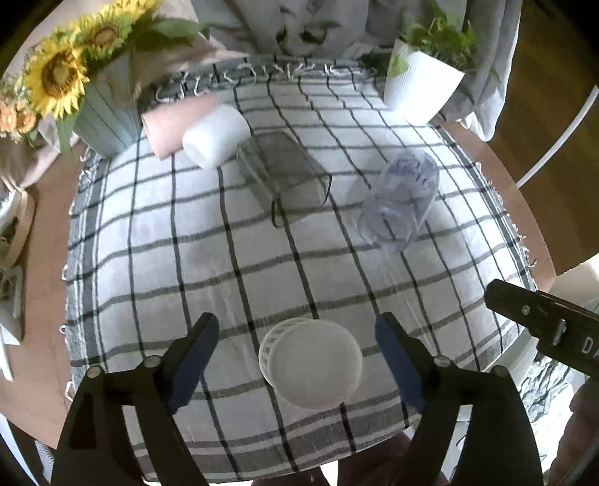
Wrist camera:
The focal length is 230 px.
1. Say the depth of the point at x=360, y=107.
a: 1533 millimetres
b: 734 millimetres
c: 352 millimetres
c
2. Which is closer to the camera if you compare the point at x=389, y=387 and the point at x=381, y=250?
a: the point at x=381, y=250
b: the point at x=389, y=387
b
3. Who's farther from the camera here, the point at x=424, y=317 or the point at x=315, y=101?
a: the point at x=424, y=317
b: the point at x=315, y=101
b
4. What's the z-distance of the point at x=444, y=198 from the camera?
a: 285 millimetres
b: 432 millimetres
a
